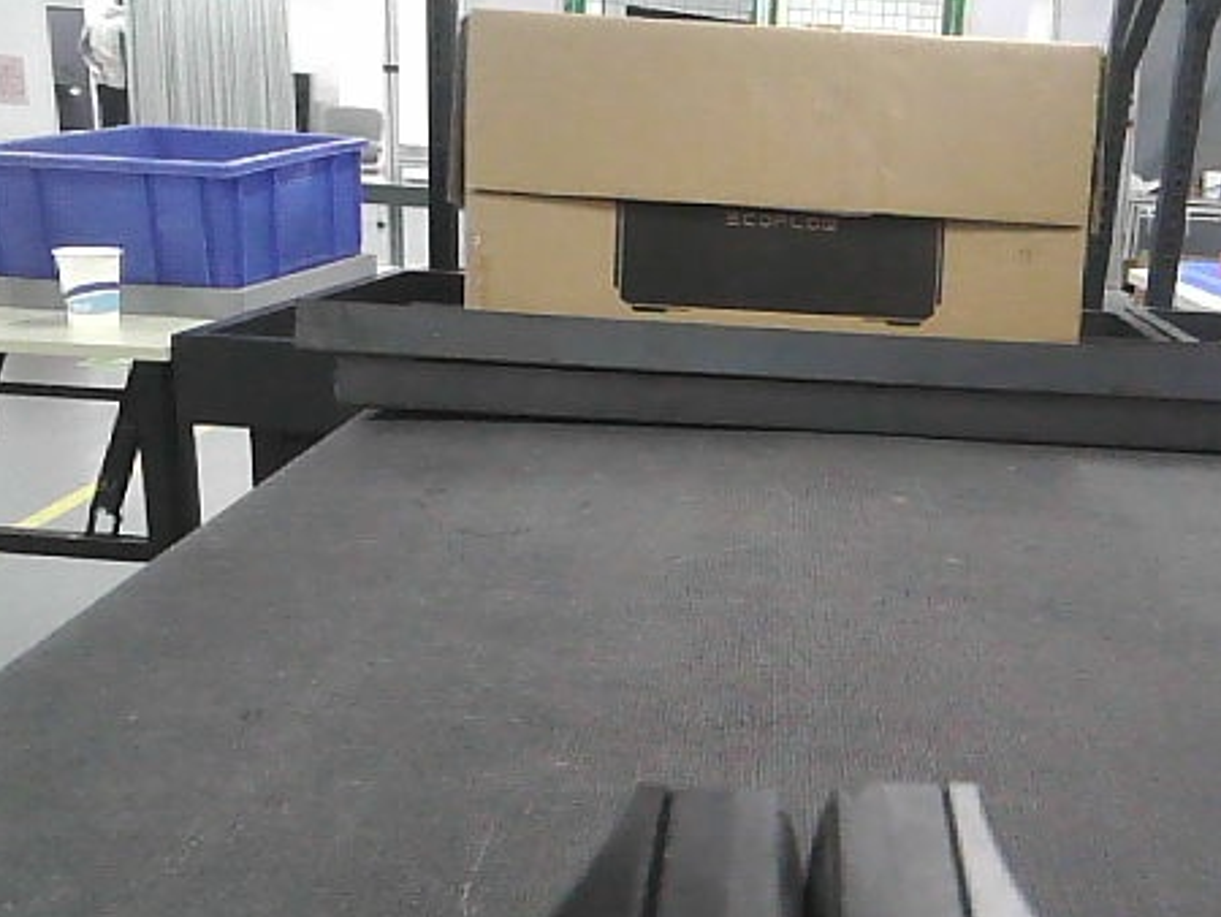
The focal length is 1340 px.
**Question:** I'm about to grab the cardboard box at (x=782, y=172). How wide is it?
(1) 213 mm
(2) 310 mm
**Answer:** (1) 213 mm

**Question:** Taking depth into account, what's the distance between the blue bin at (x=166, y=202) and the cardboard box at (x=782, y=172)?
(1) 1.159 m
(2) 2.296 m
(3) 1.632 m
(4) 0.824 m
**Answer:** (4) 0.824 m

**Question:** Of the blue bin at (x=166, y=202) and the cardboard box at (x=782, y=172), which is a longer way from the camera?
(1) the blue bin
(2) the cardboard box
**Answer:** (1) the blue bin

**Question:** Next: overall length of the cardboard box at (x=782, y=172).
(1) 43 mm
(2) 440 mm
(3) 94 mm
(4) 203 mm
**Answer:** (2) 440 mm

